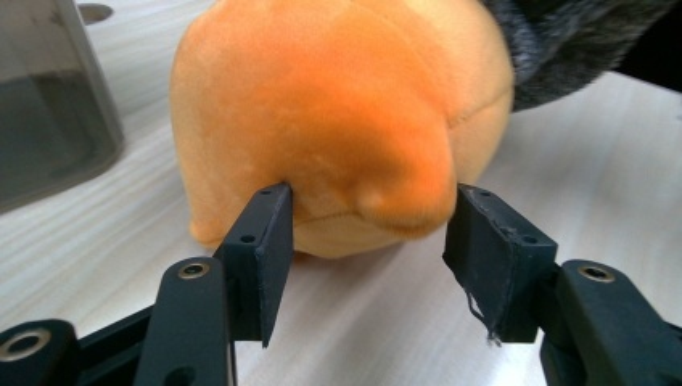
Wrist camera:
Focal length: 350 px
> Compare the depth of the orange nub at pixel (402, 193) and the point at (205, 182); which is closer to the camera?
The orange nub at pixel (402, 193).
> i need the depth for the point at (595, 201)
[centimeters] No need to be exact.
19 centimeters.
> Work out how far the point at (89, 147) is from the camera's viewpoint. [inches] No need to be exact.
7 inches.
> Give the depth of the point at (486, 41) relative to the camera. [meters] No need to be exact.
0.11 meters.
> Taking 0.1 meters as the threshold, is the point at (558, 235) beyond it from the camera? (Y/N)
Y.
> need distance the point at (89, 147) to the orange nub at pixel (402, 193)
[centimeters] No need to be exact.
16 centimeters.
